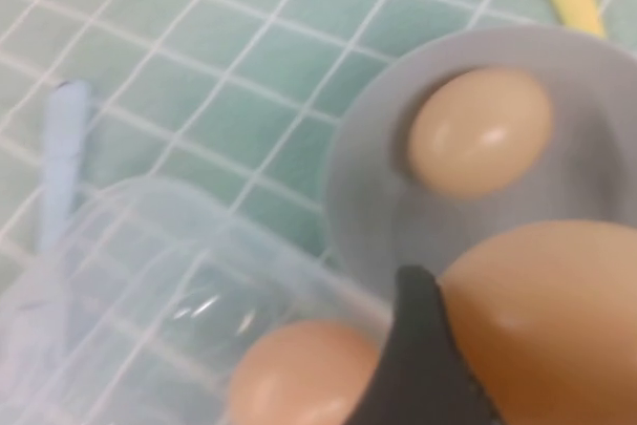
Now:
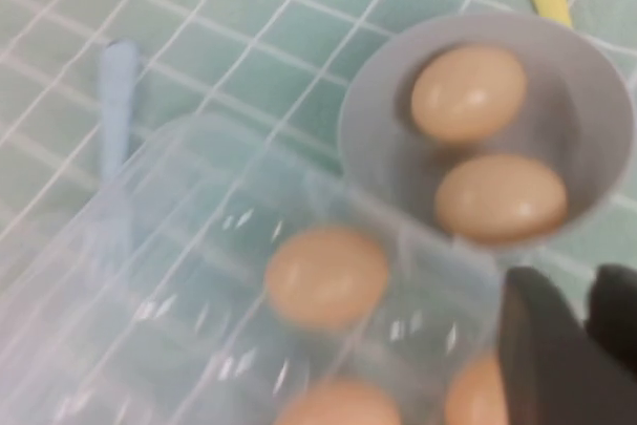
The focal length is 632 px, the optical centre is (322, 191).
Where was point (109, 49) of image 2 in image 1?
[59, 92]
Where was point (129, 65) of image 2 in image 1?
[81, 109]
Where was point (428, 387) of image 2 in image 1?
out of view
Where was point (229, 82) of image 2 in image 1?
[196, 124]
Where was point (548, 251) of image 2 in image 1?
hidden
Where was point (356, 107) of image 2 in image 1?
[343, 153]
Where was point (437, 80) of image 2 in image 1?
[442, 114]
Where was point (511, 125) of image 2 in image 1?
[539, 165]
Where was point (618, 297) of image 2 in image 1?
on the gripper
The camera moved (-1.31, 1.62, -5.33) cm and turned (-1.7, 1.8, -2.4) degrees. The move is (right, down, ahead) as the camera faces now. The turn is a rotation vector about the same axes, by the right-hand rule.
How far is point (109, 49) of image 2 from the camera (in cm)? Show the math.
Match in image 1: (59, 92)
Lens distortion: small
Corrected for the turn = (59, 92) rotated by (1.7, -1.8, 2.4) degrees = (39, 60)
Disparity in x = 39 − 109 = -70 px
Pixels from centre = 39 − 322 = -283 px
Depth = (focal length × move right − pixels from centre × move ahead) ÷ disparity = (632 × (-1.31) − (-283) × (-5.33)) ÷ (-70) = (-827.92 − 1508.39) ÷ (-70) = -2336.31 ÷ (-70) = 33.4 cm
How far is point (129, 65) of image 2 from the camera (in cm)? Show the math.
Match in image 1: (81, 109)
Lens distortion: small
Corrected for the turn = (81, 109) rotated by (1.7, -1.8, 2.4) degrees = (61, 78)
Disparity in x = 61 − 129 = -68 px
Pixels from centre = 61 − 322 = -261 px
Depth = (focal length × move right − pixels from centre × move ahead) ÷ disparity = (632 × (-1.31) − (-261) × (-5.33)) ÷ (-68) = (-827.92 − 1391.13) ÷ (-68) = -2219.05 ÷ (-68) = 32.6 cm
